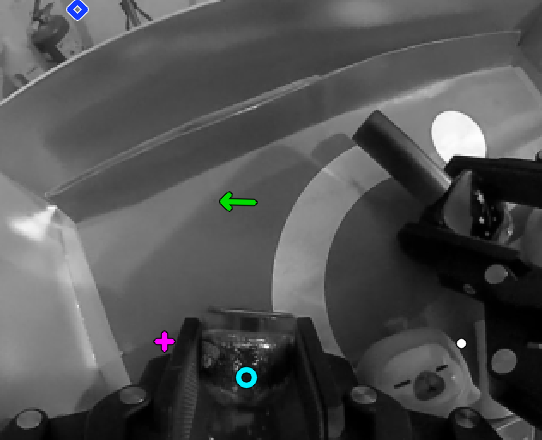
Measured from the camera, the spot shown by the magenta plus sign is 124 millimetres away.
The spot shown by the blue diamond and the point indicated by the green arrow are 1123 millimetres apart.
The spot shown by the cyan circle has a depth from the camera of 96 millimetres.
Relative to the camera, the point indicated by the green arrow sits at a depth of 140 millimetres.
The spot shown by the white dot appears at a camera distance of 124 millimetres.
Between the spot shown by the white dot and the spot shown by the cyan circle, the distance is 92 millimetres.
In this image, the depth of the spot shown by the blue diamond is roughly 829 millimetres.
